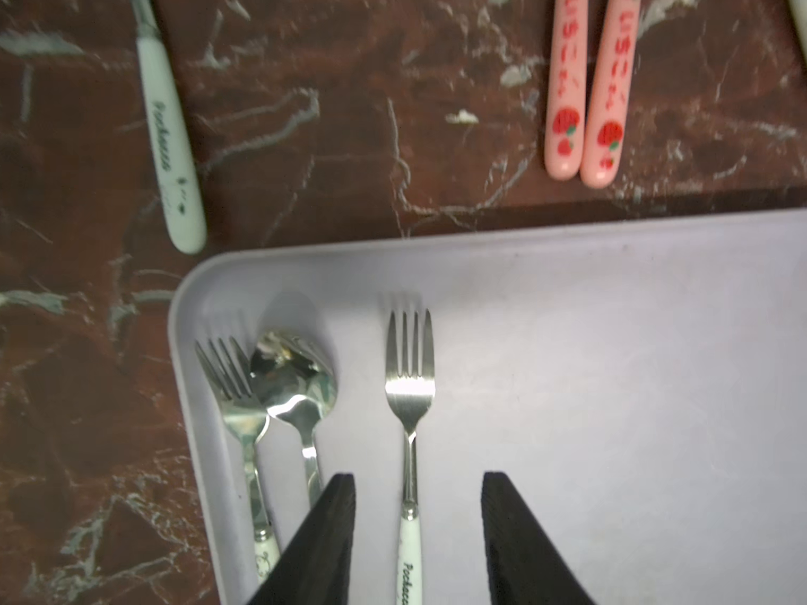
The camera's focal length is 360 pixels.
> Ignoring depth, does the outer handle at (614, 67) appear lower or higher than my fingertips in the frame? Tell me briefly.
The outer handle at (614, 67) is higher in the frame.
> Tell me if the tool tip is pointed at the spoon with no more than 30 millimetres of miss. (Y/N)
N.
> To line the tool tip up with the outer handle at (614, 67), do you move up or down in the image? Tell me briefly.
Nudge it up.
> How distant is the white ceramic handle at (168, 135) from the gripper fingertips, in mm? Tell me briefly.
The white ceramic handle at (168, 135) is 154 millimetres away.
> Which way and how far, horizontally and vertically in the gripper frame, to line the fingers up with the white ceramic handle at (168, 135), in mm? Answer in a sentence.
It's 100 millimetres left and 74 millimetres up in the gripper's frame.
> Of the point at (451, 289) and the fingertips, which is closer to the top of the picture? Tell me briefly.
The point at (451, 289) is nearer the top of the picture than the fingertips.
